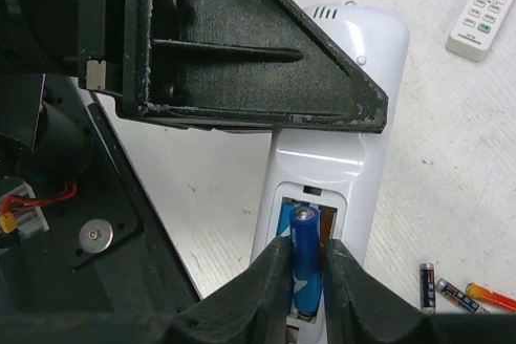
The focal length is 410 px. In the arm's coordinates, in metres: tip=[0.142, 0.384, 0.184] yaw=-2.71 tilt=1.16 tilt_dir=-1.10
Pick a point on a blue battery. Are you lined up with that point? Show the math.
Blue battery: at (306, 251)
Going straight down, the gripper lands at: (305, 248)
Offset right in the picture ≈ 0.001 m
Offset up in the picture ≈ -0.002 m
Picture right, in the arm's axes = (cos(yaw), sin(yaw)) = (cos(-2.71), sin(-2.71)) = (-0.908, -0.418)
Picture up, in the arm's axes = (-sin(yaw), cos(yaw)) = (0.418, -0.908)
Move = offset right · picture right + offset up · picture up = 0.001 · (-0.908, -0.418) + (-0.002) · (0.418, -0.908) = (-0.002, 0.001) m
Target = tip + move = (0.142, 0.384) + (-0.002, 0.001) = (0.140, 0.385) m
Distance to move = √((-0.002)² + 0.001²) = 0.002 m
Lined up (within 0.02 m)? 0.002 < 0.02, so yes
